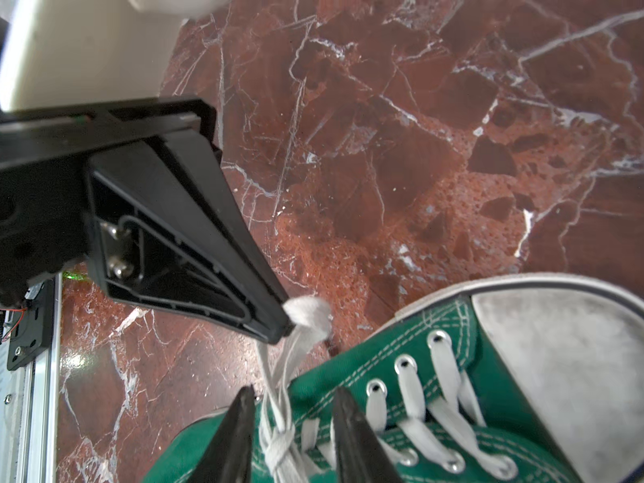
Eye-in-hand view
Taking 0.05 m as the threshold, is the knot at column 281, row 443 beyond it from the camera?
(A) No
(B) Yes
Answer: (B)
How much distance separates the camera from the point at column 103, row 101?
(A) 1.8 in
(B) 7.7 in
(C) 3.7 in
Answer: (C)
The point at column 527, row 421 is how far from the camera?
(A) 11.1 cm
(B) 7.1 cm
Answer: (A)
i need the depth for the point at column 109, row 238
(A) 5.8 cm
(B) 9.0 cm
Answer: (B)
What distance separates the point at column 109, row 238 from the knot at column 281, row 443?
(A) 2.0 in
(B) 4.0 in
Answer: (B)
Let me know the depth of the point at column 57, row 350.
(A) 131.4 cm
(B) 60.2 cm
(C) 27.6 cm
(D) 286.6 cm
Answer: (C)
